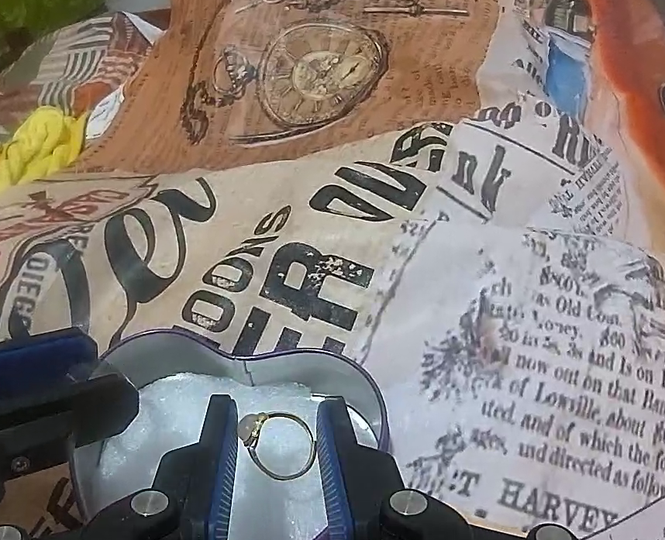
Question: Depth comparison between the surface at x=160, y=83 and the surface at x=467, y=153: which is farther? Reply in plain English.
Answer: Depth comparison of the surface at x=160, y=83 and the surface at x=467, y=153: the farther is the surface at x=160, y=83.

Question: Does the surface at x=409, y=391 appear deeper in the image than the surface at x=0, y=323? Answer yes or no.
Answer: No.

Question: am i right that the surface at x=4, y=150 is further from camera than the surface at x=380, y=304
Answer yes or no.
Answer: Yes.

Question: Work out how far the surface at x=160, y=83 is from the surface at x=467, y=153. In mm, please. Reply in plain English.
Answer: The distance separating the surface at x=160, y=83 and the surface at x=467, y=153 is roughly 376 millimeters.

